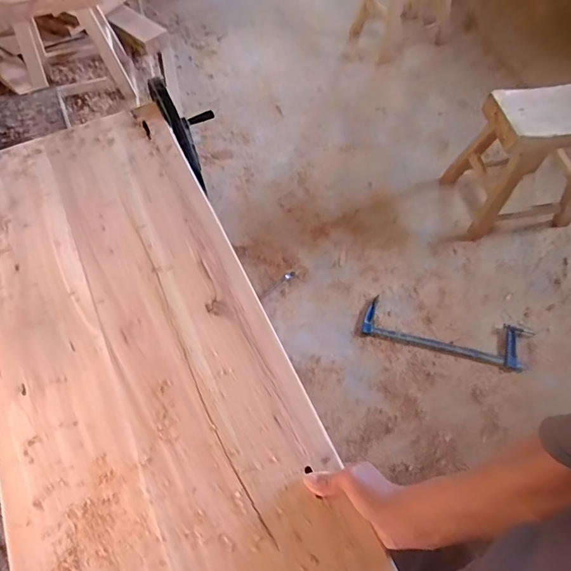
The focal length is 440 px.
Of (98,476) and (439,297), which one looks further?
(439,297)

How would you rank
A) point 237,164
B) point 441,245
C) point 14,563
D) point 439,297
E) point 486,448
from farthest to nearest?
point 237,164, point 441,245, point 439,297, point 486,448, point 14,563

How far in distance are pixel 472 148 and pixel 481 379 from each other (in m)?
0.84

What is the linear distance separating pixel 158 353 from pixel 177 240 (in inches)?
7.87

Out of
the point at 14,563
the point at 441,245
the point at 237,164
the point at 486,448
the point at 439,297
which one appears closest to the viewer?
the point at 14,563

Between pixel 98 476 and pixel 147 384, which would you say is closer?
pixel 98 476

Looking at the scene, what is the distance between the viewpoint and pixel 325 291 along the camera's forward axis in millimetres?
1745

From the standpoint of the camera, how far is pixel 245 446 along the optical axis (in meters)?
0.57

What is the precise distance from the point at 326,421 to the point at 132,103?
5.654ft

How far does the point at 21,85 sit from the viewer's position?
7.588 ft

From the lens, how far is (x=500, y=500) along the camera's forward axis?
0.43m

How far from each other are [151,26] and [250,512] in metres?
2.41

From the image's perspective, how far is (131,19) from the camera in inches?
88.48

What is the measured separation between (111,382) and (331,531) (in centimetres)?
34.9

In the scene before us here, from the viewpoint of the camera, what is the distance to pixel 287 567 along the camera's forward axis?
50.4cm

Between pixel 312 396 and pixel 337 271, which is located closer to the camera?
pixel 312 396

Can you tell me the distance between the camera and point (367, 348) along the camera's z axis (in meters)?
1.60

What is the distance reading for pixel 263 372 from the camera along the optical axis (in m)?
0.62

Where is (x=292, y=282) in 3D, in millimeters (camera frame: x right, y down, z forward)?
(30, -12, 1781)

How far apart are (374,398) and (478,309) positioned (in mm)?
518

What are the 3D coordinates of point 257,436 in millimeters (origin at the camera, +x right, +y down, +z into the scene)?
(-36, 198, 577)

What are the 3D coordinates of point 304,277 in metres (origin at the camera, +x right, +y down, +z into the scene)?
(0.075, -0.032, 1.773)

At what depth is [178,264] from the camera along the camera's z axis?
0.71 meters
